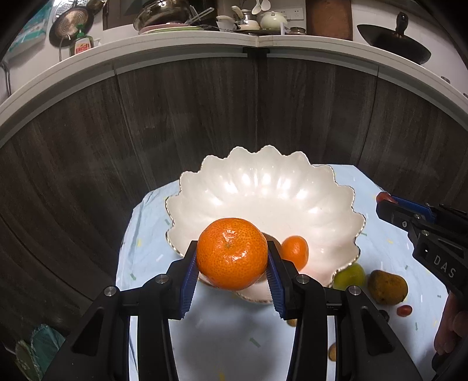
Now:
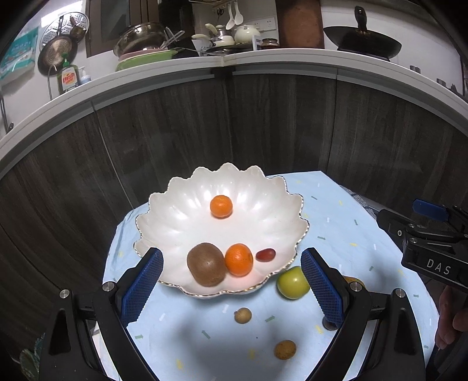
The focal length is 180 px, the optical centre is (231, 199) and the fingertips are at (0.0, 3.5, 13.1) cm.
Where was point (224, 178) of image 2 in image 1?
[265, 162]
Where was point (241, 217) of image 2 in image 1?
[284, 205]
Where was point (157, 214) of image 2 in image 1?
[190, 196]
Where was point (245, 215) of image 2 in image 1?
[287, 203]
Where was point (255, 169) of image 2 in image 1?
[300, 155]
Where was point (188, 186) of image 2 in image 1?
[224, 168]
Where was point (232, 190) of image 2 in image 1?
[273, 176]
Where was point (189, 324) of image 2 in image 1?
[232, 330]
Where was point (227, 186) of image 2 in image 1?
[268, 171]
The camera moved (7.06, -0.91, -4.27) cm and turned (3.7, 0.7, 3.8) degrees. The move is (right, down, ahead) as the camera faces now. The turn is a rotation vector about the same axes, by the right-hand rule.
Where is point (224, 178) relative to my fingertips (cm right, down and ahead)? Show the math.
Match in image 1: (265, 162)
Lens distortion: small
Corrected for the turn = (265, 162) rotated by (-3.7, -0.7, -3.8) degrees = (260, 172)
Shift in x = 260 - 224 = 36 px
Pixels from centre = 260 - 231 = 29 px
Depth = (focal length × move right - pixels from centre × move ahead) / shift = (180 × 7.06 - 29 × (-4.27)) / 36 = (1270.8 - (-123.83)) / 36 = 1394.63 / 36 = 38.7 cm
Right of the camera = (x - centre x) × depth / focal length = (224 - 231) × 38.7 / 180 = -1.5 cm
Down from the camera = (y - centre y) × depth / focal length = (178 - 199) × 38.7 / 180 = -4.5 cm
From the fingertips = (right, down, depth) - fingertips = (-1.5, -4.5, 38.7) - (0.0, 3.5, 13.1) = (-1.5, -8.0, 25.6) cm
Would the fingertips close on that exact spot? no
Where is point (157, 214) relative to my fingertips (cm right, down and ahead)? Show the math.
Match in image 1: (190, 196)
Lens distortion: too large to triangulate
Depth by eye ≈ 32.0 cm
Right of the camera ≈ -14.0 cm
Down from the camera ≈ 2.8 cm
From the fingertips = (right, down, depth) - fingertips = (-14.0, 2.8, 32.0) - (0.0, 3.5, 13.1) = (-14.0, -0.7, 18.9) cm
Would the fingertips close on that exact spot? no
